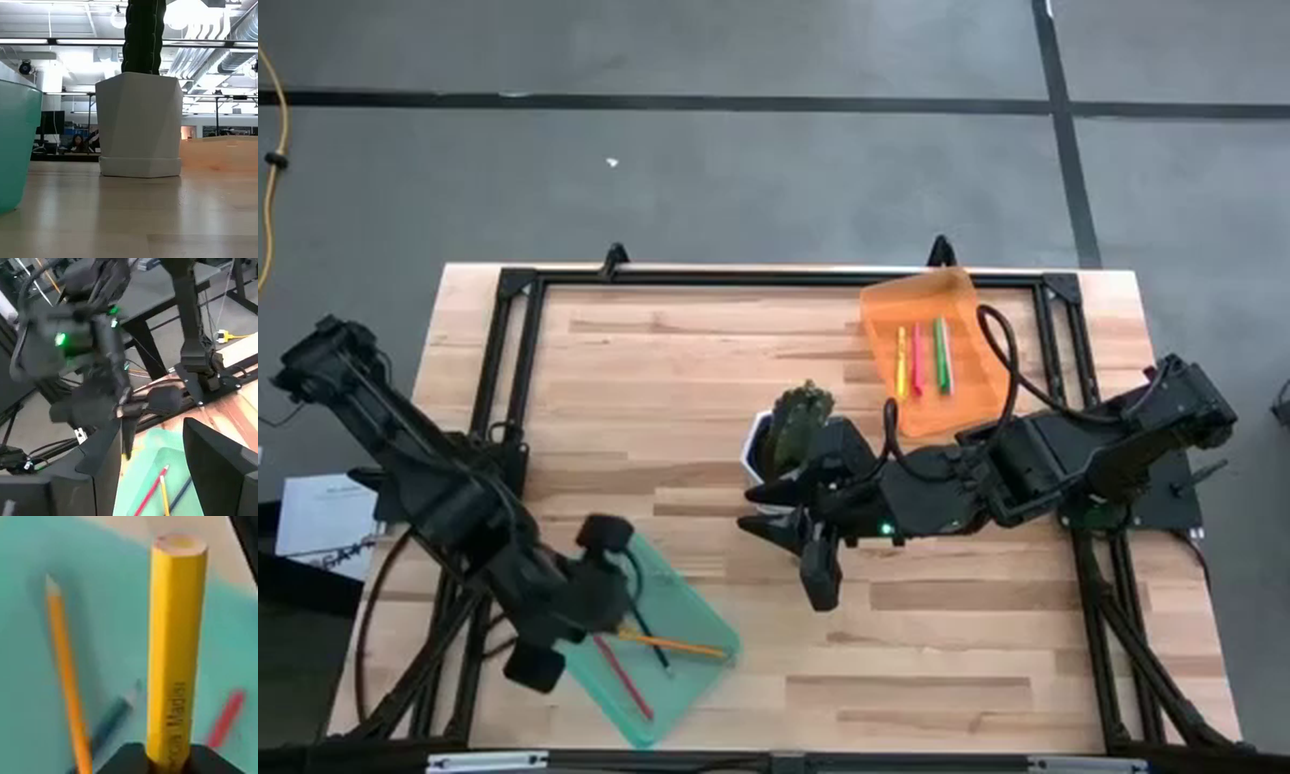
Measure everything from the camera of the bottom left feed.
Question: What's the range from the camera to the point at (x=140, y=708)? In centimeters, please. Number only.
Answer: 31.9

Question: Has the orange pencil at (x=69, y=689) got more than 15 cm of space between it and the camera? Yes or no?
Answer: Yes.

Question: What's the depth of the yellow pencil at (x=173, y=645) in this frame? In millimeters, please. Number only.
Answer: 90

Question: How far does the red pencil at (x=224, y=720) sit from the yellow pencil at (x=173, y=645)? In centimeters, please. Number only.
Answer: 24.3

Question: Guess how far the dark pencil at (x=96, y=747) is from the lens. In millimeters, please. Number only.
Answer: 309

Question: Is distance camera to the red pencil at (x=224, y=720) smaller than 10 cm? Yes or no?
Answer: No.

